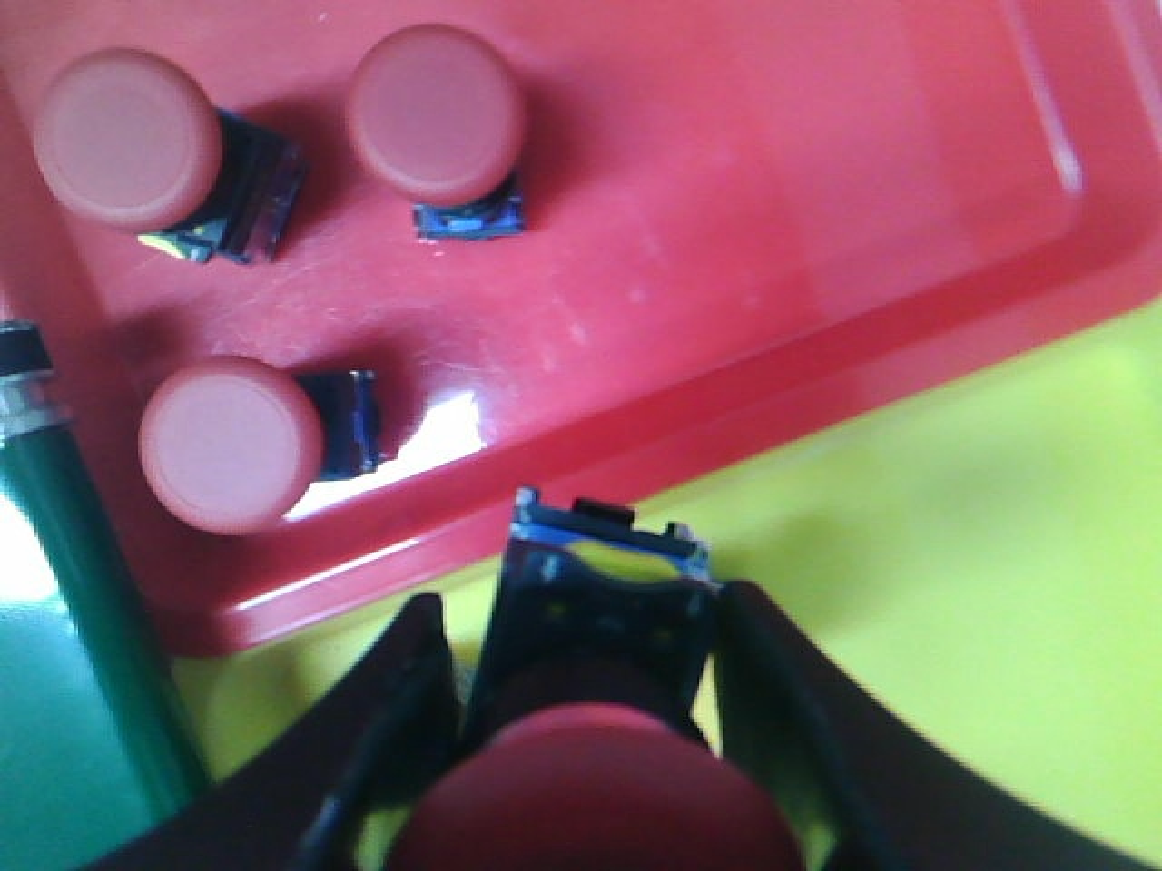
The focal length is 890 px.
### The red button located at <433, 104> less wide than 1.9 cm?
No

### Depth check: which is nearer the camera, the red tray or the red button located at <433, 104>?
The red button

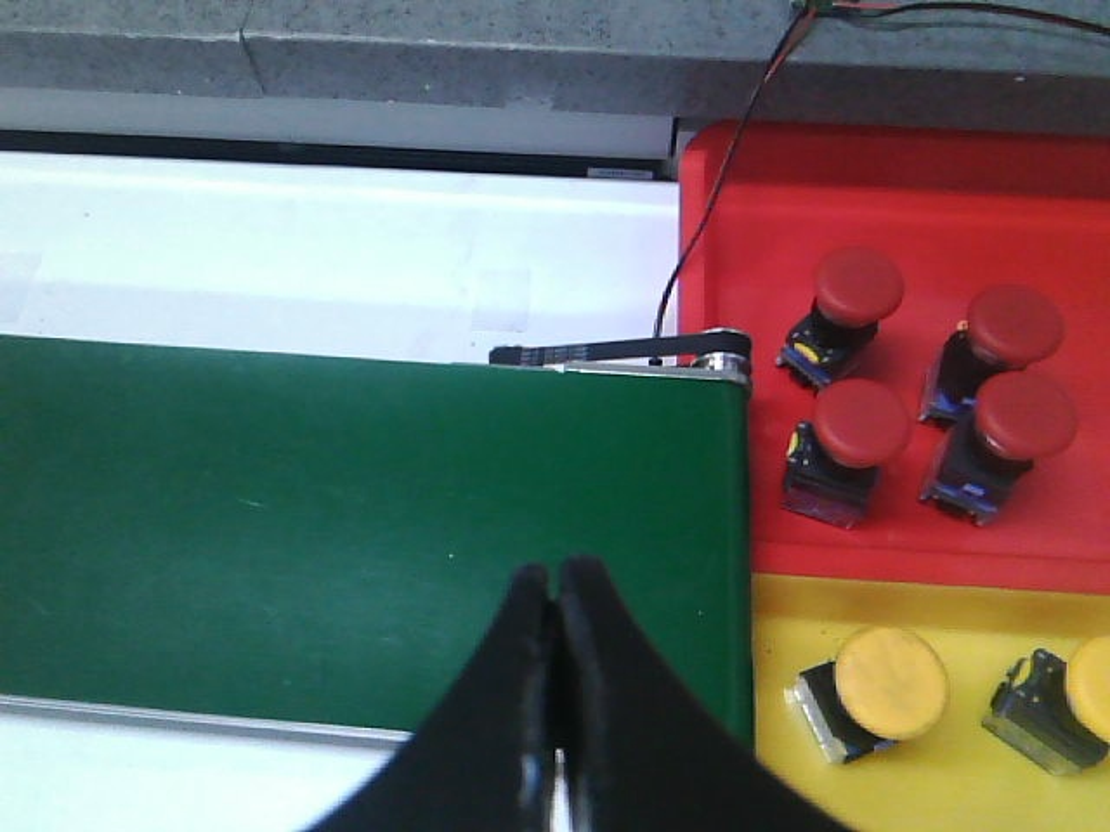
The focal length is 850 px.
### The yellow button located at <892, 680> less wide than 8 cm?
Yes

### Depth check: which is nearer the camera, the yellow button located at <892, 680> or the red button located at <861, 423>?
The yellow button

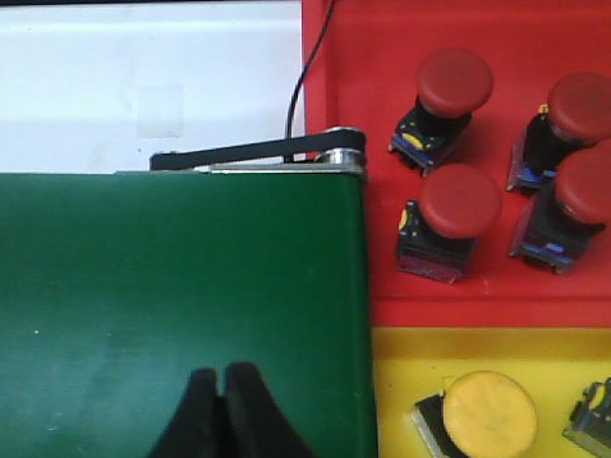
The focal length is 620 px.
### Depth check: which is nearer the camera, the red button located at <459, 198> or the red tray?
The red button

